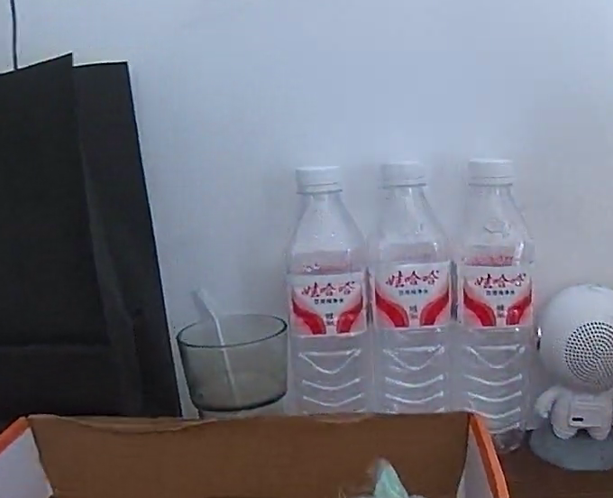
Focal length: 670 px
Which one is less deep in the scene, pixel <272, 263> or pixel <31, 384>? pixel <31, 384>
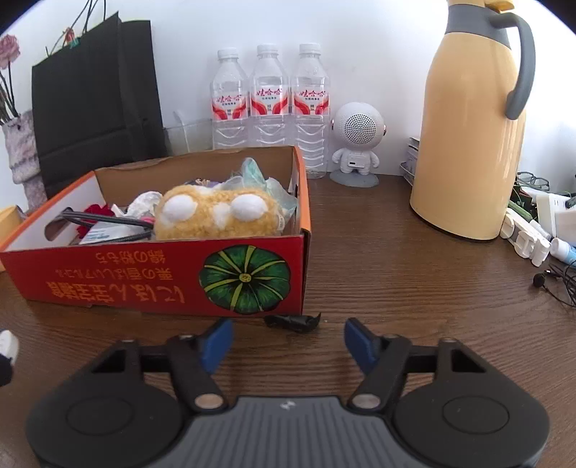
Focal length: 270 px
Which one is less deep in the scene, pixel <301, 298> or pixel <365, 99>? pixel <301, 298>
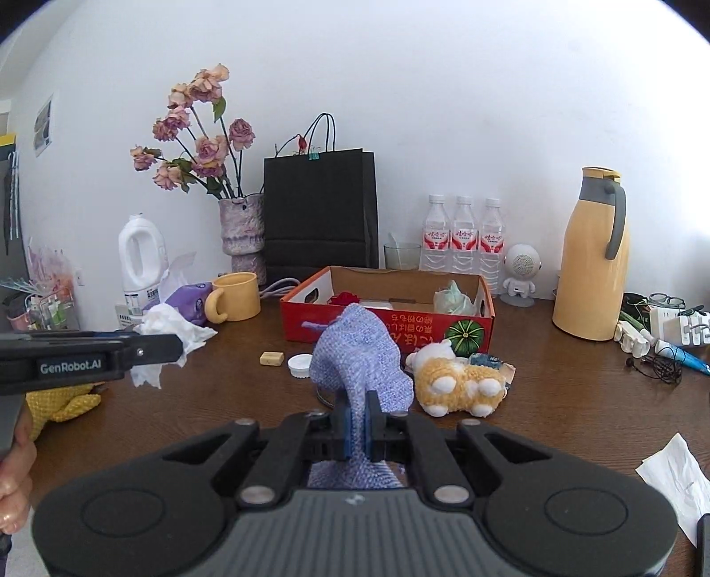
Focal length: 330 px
Which one is less deep in the scene, pixel <287, 349> or pixel <552, 178>? pixel <287, 349>
